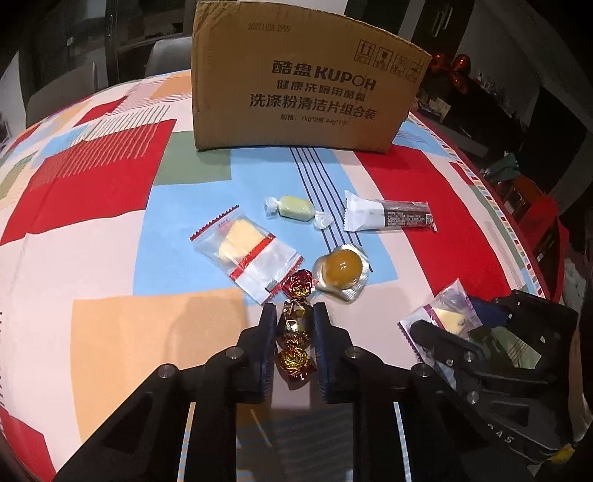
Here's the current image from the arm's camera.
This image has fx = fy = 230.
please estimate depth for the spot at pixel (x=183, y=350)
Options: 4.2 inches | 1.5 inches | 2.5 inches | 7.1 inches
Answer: 4.2 inches
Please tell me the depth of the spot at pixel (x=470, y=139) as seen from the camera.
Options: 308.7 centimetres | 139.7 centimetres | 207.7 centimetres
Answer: 207.7 centimetres
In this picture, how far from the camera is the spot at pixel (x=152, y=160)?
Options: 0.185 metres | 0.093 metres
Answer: 0.185 metres
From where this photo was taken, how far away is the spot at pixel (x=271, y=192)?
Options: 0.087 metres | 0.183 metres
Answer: 0.183 metres
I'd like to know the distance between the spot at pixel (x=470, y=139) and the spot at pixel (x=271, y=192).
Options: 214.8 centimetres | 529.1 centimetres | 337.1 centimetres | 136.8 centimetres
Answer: 337.1 centimetres
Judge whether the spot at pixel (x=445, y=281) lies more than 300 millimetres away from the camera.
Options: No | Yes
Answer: No
